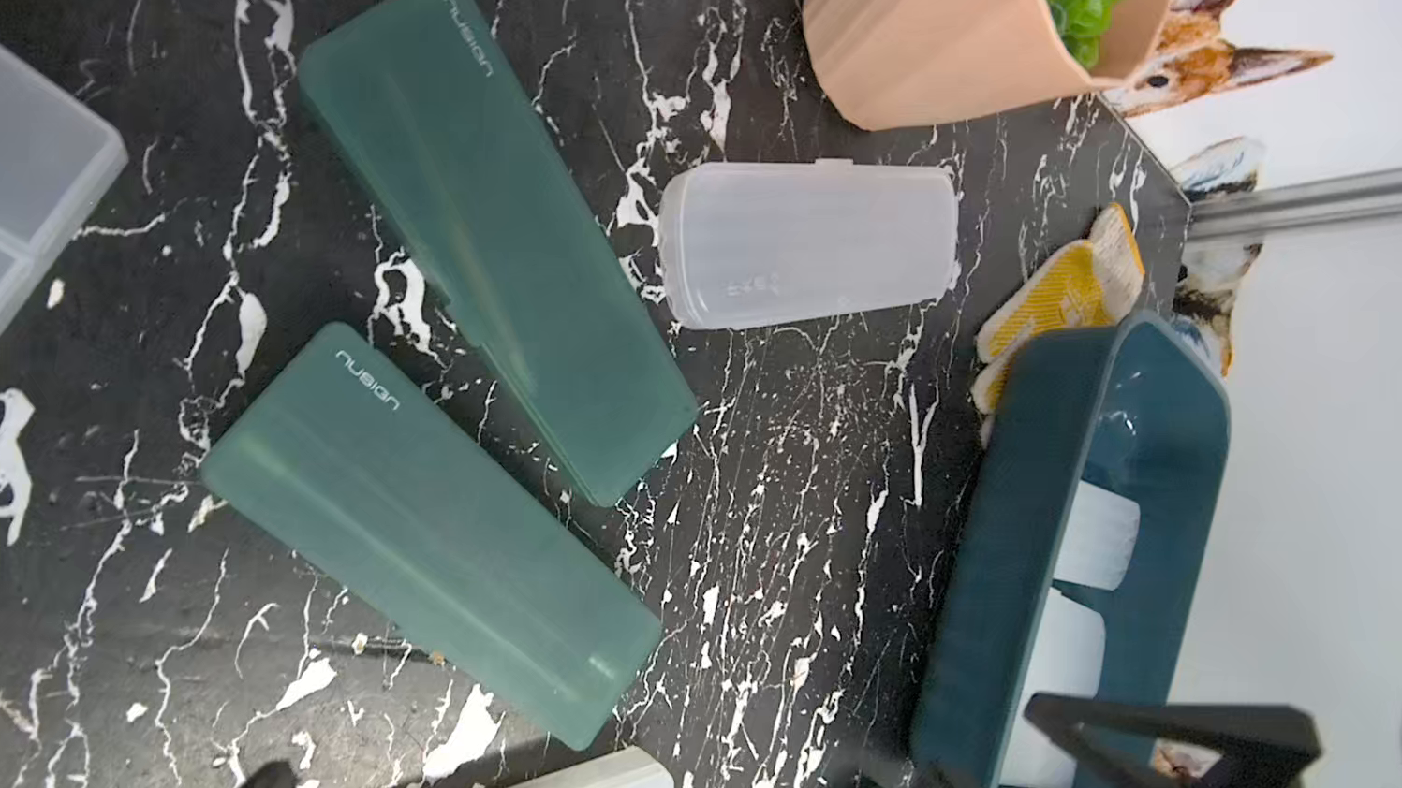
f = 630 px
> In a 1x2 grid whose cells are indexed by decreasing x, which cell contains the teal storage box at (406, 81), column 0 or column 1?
column 1
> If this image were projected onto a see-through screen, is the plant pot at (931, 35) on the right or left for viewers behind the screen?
left
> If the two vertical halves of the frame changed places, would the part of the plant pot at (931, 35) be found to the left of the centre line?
yes
